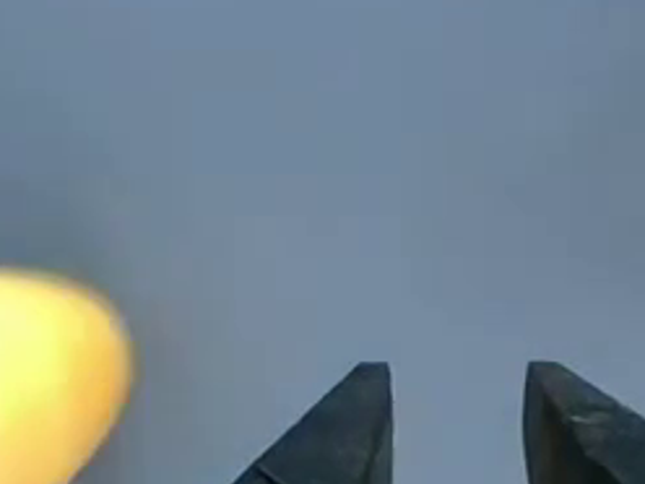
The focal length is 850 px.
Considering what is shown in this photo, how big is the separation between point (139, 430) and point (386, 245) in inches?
5.07

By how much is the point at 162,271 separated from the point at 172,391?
4.7 cm

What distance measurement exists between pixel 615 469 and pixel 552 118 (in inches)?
8.50

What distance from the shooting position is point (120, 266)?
33.6cm

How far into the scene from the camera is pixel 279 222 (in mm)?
311

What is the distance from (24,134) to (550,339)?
0.218m

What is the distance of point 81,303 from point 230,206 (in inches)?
2.54

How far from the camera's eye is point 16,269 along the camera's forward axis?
0.353 m

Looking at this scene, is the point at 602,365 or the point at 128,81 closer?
the point at 602,365

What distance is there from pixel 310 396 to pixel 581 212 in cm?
12.0

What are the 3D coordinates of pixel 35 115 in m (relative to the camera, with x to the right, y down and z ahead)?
(-0.111, -0.049, 0.342)

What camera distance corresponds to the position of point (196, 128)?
31.8 cm

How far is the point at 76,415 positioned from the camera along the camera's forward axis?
0.274 meters

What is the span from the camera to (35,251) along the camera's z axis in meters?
0.349

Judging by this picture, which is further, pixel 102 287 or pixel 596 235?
pixel 102 287

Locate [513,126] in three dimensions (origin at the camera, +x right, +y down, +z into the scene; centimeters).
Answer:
(6.4, -3.8, 27.8)

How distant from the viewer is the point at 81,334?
292 millimetres

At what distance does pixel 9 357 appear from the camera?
0.827ft

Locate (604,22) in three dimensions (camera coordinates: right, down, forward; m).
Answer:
(0.091, -0.070, 0.265)

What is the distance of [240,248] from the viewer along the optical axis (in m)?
0.318
